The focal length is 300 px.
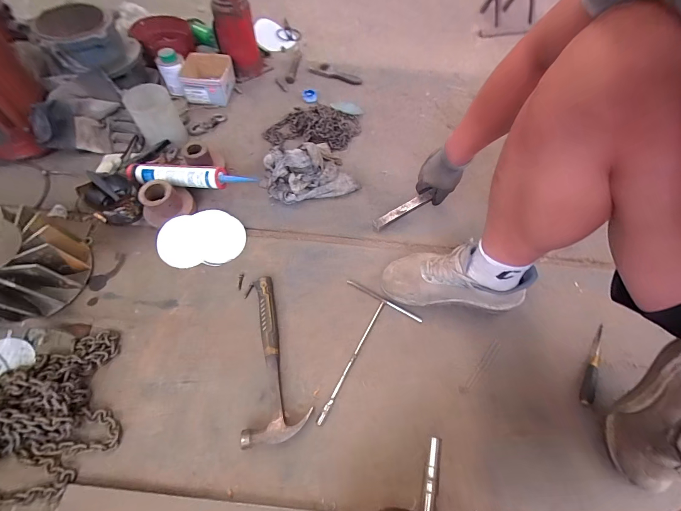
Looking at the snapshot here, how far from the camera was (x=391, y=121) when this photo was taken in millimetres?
1028

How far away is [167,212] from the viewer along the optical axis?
0.739m

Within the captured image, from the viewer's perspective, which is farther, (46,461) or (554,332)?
(554,332)

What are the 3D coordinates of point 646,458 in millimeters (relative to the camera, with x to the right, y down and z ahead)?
(539, 358, 537)

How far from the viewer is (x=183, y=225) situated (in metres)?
0.746

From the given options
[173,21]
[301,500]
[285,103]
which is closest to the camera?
[301,500]

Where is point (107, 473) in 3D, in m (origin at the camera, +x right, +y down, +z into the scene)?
(-0.400, 0.376, 0.524)

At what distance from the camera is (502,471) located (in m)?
0.555

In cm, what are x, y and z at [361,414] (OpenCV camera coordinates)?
(4.0, 30.1, 57.7)

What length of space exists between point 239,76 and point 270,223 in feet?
2.277

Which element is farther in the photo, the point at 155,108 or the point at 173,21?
the point at 173,21

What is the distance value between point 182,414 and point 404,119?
103.2cm

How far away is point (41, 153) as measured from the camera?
0.864 metres

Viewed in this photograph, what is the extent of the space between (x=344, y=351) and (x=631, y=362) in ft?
1.980

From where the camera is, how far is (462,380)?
617 millimetres

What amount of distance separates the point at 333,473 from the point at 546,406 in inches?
17.40

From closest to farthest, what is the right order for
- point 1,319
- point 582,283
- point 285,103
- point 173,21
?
1. point 1,319
2. point 582,283
3. point 285,103
4. point 173,21

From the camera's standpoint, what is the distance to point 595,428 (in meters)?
0.593

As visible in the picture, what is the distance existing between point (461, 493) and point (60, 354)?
0.810m

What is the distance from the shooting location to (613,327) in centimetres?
67.3

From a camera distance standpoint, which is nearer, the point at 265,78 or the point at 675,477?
the point at 675,477

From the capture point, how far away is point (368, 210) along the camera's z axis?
0.815 meters

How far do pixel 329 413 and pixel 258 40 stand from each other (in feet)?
4.646
